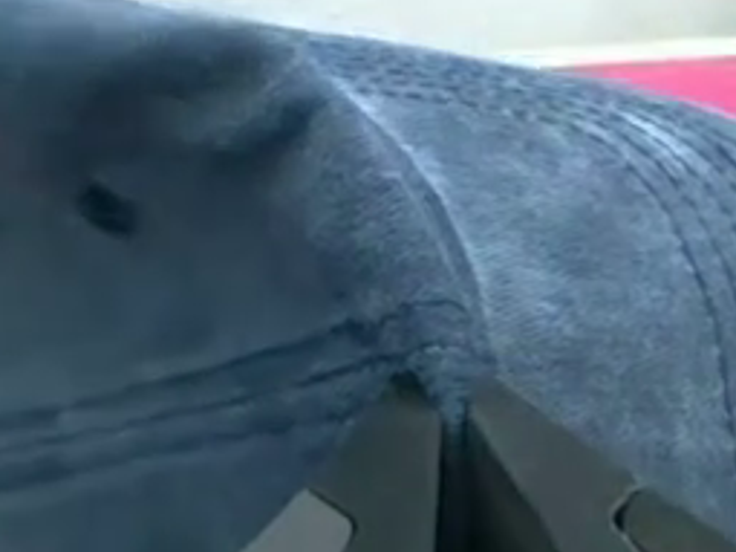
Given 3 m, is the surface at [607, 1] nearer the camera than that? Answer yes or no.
yes
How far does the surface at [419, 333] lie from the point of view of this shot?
Close to 0.105 m.
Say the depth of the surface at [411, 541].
Depth: 0.068 m.
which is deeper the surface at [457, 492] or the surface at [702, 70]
The surface at [702, 70] is more distant.
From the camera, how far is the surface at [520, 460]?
About 0.081 m.
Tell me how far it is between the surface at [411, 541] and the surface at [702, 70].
Looks like 0.172 m.
